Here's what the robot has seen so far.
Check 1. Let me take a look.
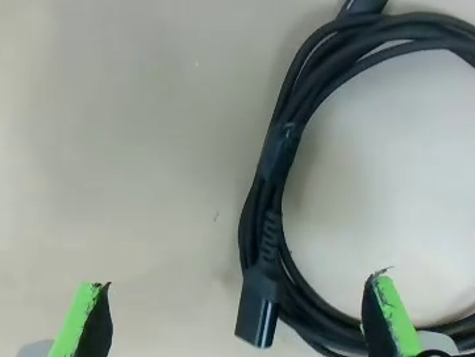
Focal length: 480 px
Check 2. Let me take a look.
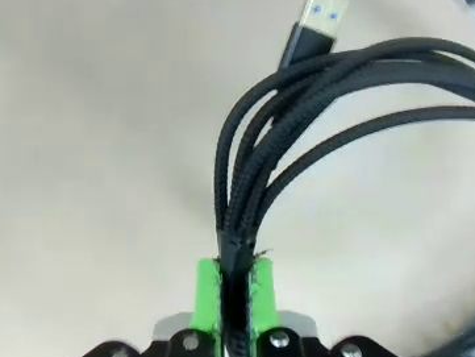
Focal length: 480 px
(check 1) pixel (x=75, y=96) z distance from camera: 19.6 centimeters
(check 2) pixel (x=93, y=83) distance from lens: 24.8 centimeters
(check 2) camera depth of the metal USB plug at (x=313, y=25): 12.9 centimeters
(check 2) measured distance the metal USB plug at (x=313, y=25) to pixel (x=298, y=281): 19.7 centimeters
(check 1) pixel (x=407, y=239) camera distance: 20.8 centimeters
